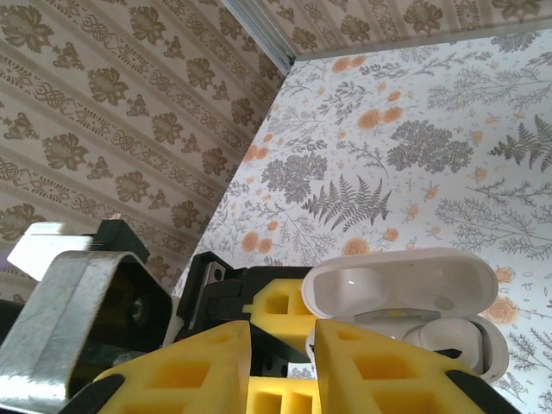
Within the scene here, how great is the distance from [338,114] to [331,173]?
0.428 feet

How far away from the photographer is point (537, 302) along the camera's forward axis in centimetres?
33.9

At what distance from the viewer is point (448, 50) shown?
0.544 metres

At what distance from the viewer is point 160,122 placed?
69.3cm

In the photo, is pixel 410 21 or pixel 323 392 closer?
pixel 323 392

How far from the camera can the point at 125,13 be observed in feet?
1.990

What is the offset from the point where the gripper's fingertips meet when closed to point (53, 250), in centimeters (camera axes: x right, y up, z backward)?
(-8.3, 2.0, -2.8)

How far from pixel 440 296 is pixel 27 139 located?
2.159 feet

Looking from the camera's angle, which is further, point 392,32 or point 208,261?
point 392,32

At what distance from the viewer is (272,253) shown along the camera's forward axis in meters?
0.587

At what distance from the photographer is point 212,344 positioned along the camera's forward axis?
2.99 inches

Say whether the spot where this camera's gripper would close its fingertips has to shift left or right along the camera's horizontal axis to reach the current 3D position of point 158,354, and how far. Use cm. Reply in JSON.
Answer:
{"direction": "left", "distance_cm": 2.7}

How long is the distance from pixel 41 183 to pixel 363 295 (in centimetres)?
63.9

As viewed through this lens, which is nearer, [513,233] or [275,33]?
[513,233]

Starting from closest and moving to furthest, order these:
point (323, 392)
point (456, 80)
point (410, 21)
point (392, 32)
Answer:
point (323, 392) < point (456, 80) < point (410, 21) < point (392, 32)

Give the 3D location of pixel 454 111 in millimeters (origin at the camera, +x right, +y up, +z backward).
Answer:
(258, 139, -489)

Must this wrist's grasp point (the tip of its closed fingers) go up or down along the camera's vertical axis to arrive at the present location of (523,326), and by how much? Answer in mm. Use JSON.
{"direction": "down", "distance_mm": 86}

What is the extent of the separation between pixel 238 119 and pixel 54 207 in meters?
0.432

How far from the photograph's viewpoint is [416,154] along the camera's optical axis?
1.631 ft

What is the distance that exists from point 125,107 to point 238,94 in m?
0.268

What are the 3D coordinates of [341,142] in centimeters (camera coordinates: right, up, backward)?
(11.1, 11.4, -59.9)

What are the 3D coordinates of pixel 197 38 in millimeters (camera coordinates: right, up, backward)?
(-172, 355, -706)

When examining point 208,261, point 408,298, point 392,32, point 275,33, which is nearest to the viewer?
point 408,298

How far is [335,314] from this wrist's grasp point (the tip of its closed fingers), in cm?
3.5

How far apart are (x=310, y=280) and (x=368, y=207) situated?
40.7 cm

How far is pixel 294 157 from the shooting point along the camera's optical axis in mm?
659

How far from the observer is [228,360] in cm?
6.8
